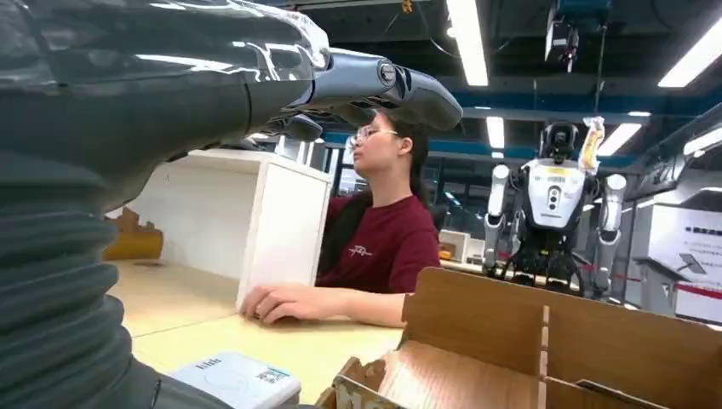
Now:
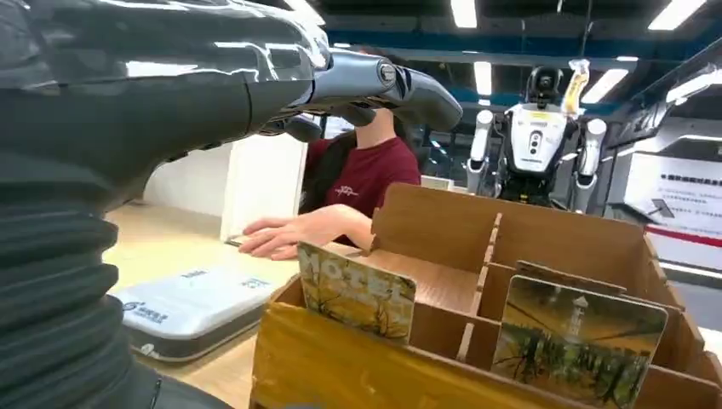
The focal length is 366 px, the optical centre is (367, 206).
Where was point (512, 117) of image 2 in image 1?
[529, 172]
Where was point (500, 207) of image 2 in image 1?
[545, 298]
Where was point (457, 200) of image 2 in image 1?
[495, 288]
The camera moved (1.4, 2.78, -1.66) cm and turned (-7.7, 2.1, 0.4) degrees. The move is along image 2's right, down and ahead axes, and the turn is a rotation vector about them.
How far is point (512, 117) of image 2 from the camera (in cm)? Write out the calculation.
Same point in image 1: (529, 172)
Lens distortion: small
Without the rotation = (529, 172) rotated by (7.7, -2.1, -0.4) degrees = (516, 121)
Parallax in x = 516 - 512 = 4 px, too small to triangulate
Depth by eye ≈ 181.6 cm
